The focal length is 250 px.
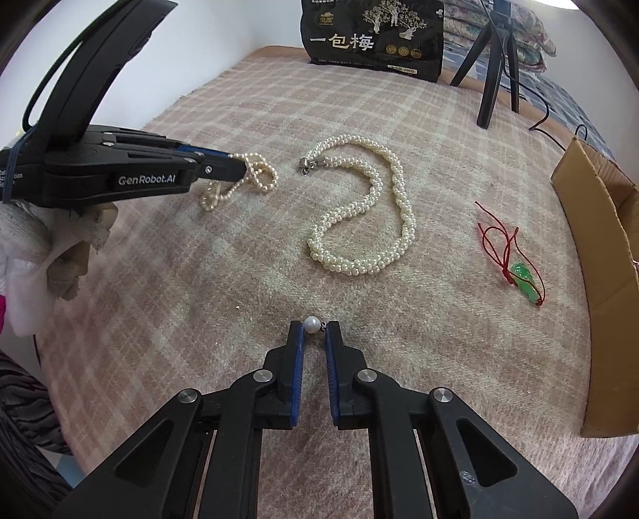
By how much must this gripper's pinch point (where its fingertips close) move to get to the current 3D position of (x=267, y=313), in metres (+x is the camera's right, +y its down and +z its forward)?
(-0.027, -0.010, 0.003)

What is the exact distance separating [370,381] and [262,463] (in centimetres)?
8.1

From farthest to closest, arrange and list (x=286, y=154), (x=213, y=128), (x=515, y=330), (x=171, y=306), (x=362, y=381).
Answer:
(x=213, y=128)
(x=286, y=154)
(x=171, y=306)
(x=515, y=330)
(x=362, y=381)

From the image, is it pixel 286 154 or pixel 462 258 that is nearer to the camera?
pixel 462 258

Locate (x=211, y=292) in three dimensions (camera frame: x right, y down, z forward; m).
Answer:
(-0.064, 0.017, 0.142)

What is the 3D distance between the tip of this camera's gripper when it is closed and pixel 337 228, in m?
0.065

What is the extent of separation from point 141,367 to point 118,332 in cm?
4.0

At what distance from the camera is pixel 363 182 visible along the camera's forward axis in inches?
6.69

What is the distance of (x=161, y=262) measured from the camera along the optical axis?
0.159 m

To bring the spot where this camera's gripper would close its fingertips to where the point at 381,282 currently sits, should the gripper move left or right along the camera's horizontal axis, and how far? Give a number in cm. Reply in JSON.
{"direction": "right", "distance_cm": 3.6}

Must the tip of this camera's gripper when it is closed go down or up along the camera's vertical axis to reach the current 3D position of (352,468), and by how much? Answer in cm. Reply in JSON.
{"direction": "down", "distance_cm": 6.2}

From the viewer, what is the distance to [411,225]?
141 mm

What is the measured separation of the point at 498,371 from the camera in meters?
0.097

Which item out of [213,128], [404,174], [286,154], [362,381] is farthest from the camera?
[213,128]

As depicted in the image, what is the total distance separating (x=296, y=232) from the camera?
0.154m

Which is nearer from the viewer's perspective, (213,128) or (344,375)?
(344,375)

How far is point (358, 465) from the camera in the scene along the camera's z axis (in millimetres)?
89

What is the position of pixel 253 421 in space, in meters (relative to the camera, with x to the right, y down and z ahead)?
(-0.017, 0.043, 0.056)

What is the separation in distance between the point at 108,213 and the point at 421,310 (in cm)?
19.0

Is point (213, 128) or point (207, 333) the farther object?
point (213, 128)

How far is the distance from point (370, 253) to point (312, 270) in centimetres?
3.6

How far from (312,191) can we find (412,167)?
83 millimetres

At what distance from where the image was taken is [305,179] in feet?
0.578

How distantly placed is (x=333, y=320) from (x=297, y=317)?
2.0 centimetres

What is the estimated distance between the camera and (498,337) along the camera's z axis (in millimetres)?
105

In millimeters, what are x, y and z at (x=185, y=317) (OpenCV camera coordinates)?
(-81, 33, 137)

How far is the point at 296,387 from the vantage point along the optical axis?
0.076 meters
